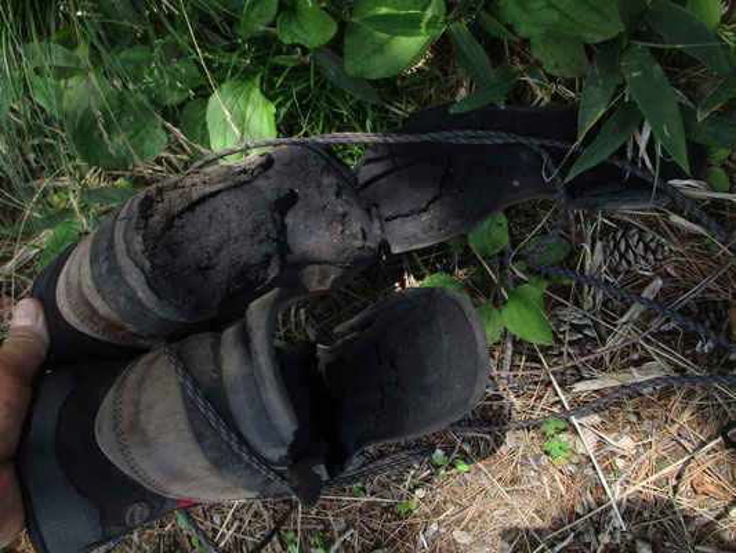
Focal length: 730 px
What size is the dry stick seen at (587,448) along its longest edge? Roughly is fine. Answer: 6 inches
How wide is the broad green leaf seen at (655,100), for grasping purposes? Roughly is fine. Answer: 1 inch
